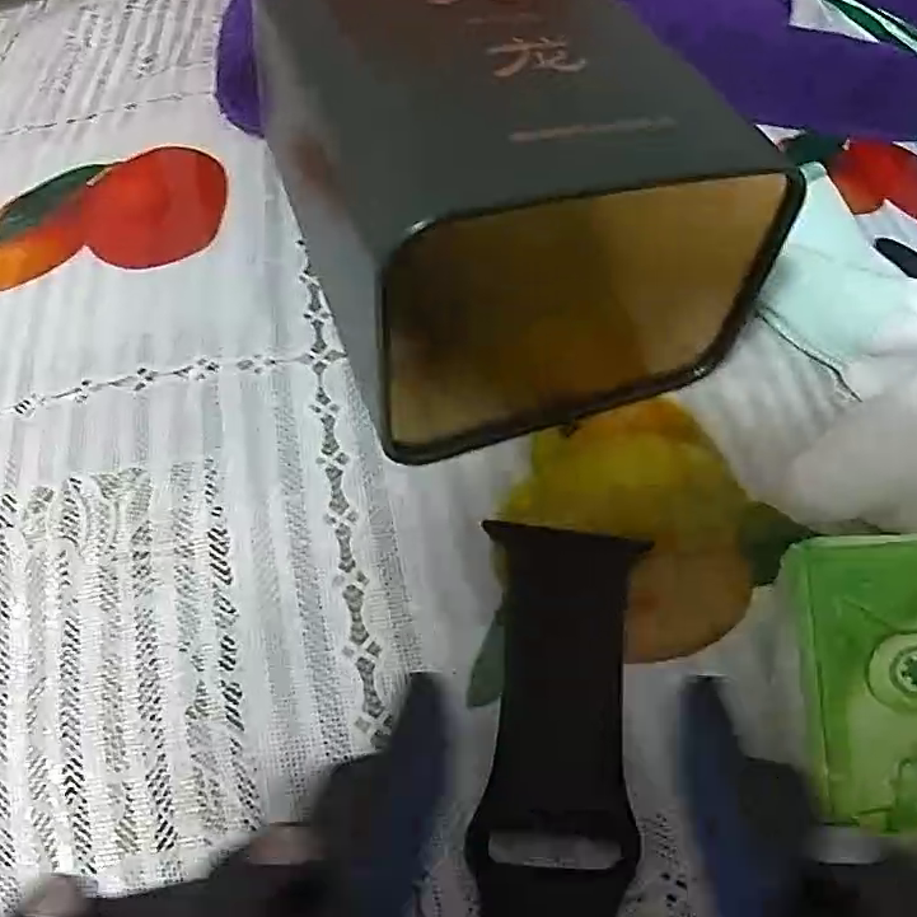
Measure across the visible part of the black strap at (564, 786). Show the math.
Real size ≈ 2.2 cm
Endpoints: (487, 781), (627, 791)
Size in the image = √((627 − 487)² + (791 − 781)²) = 140 px
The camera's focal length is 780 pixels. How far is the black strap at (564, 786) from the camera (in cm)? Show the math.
Depth = focal length × real size ÷ size in the image = 780 × 2.2 ÷ 140 = 12.3 cm
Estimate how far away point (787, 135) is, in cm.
24.4
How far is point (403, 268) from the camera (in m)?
0.107
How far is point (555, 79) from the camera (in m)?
0.124
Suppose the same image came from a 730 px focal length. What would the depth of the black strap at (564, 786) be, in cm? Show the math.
Depth = focal length × real size ÷ size in the image = 730 × 2.2 ÷ 140 = 11.5 cm
